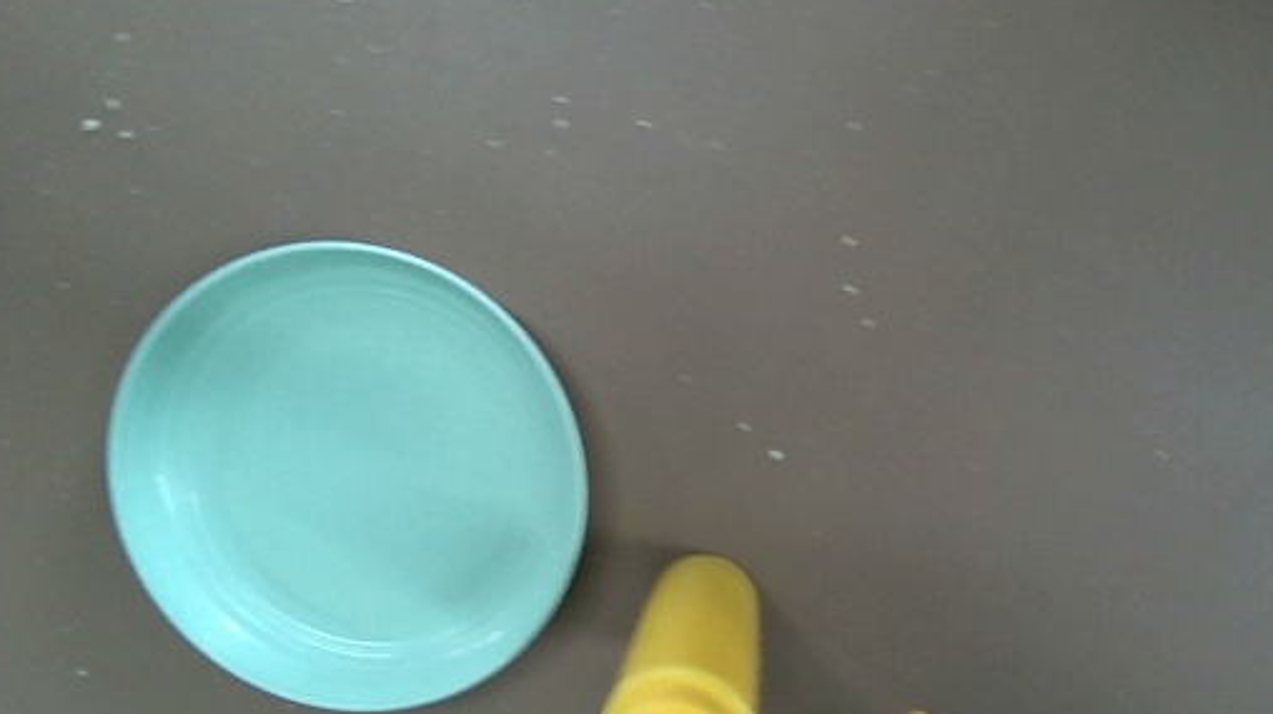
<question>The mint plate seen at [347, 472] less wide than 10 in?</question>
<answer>yes</answer>
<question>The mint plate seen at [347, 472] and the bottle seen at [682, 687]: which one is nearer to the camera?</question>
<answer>the bottle</answer>
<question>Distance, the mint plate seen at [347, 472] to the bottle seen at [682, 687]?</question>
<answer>8.2 in</answer>
